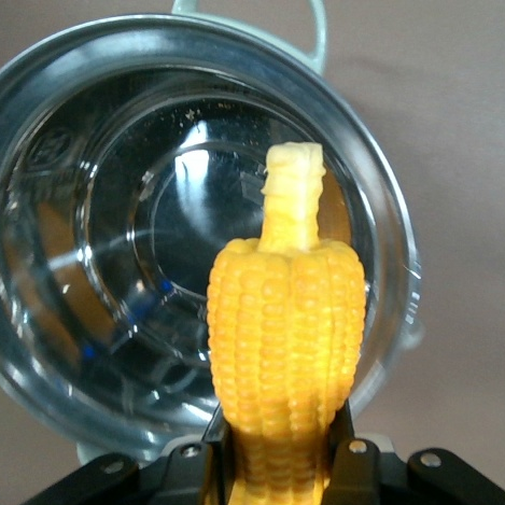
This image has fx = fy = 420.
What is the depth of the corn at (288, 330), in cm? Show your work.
True size ≈ 4.8 cm
Opposite edges: (210, 330), (362, 330)
Size in the image = 362 − 210 = 152 px
Depth = focal length × true size ÷ size in the image = 420 × 4.8 ÷ 152 = 13.3 cm
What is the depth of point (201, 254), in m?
0.320
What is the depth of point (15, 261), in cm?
24.5
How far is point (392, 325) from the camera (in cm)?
21.2
